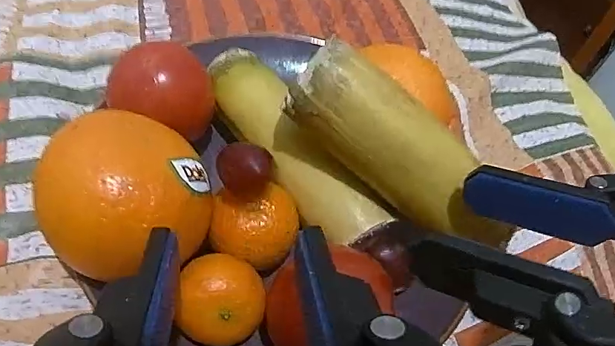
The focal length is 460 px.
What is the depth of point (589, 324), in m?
0.072
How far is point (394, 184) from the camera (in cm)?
16.2
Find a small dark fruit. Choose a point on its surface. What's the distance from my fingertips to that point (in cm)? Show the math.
Where the fingertips would meet: at (239, 243), depth: about 13.1 cm
Small dark fruit: at (244, 166), depth: about 16.5 cm
Ahead = object depth - fingertip depth = 16.5 - 13.1 = 3.4 cm
Right of the fingertips: about 0.2 cm
Down from the fingertips: about -1.9 cm
Straight-line distance = sqrt(ahead^2 + right^2 + down^2) = sqrt(3.4^2 + 0.2^2 + (-1.9)^2) = 3.9 cm
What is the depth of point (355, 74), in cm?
16.1
